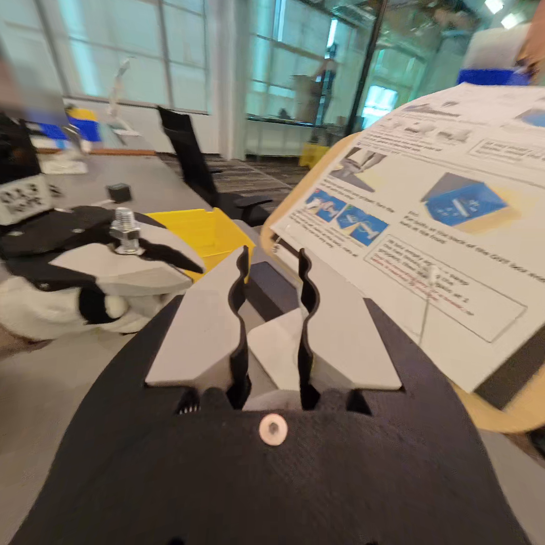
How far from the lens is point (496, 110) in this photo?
10.93 inches

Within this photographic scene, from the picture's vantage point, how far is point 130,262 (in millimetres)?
153

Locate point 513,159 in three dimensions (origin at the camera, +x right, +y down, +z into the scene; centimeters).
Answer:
(23.6, -11.0, 22.3)

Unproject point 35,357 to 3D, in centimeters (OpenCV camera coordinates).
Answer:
(-34.2, 12.3, 33.0)

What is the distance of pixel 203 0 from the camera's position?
12.369 feet

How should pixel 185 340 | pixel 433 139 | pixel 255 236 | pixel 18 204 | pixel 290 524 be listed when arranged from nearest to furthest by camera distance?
pixel 290 524, pixel 185 340, pixel 18 204, pixel 433 139, pixel 255 236

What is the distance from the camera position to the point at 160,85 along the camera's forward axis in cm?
402.8

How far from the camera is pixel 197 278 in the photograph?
0.39 meters

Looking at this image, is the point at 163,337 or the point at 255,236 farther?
the point at 255,236

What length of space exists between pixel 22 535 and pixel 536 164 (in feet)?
1.20

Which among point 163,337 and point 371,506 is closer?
point 371,506

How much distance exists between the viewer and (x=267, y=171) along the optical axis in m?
4.54

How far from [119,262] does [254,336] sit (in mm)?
282

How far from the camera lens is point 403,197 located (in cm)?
26.4

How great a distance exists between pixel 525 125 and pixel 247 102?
18.213ft

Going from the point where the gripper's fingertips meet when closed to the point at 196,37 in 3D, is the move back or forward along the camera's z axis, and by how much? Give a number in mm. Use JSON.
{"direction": "forward", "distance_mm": 3822}

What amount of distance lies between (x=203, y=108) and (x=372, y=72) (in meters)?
3.37

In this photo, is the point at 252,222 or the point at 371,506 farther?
the point at 252,222

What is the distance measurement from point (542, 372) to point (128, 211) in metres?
0.30

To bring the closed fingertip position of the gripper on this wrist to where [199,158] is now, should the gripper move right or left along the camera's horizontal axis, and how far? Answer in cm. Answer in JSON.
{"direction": "left", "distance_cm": 34.2}

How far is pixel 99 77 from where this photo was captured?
3565mm

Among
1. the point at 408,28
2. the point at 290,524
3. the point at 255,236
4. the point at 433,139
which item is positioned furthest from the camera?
the point at 408,28

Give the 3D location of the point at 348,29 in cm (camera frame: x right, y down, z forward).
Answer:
(154.3, -496.5, 466.4)

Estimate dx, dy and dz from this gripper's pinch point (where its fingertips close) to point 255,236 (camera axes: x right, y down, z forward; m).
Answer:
(-0.053, -0.098, 0.564)

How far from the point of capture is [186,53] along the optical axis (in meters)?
4.00

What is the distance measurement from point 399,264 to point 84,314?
0.29m

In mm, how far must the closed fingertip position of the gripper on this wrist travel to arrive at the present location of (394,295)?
146
